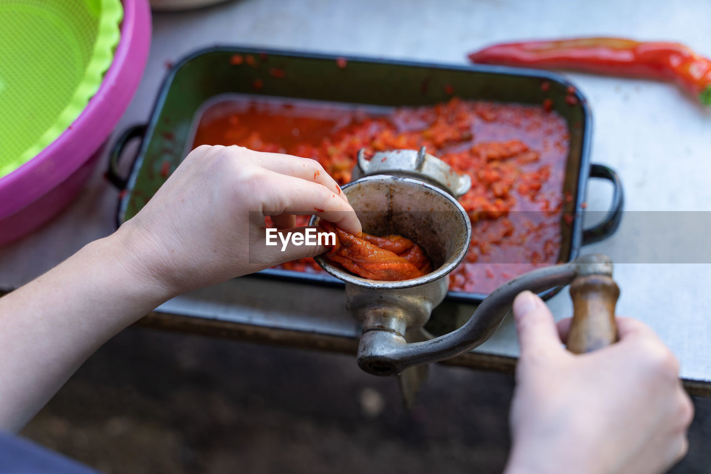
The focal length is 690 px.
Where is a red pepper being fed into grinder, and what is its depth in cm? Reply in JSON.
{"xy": [377, 255], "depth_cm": 42.6}
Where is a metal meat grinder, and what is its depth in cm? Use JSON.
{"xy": [445, 241], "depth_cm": 43.9}
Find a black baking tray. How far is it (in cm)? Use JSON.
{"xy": [352, 89], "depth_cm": 63.5}
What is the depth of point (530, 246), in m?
0.552
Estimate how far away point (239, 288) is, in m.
0.546
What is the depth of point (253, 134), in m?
0.640
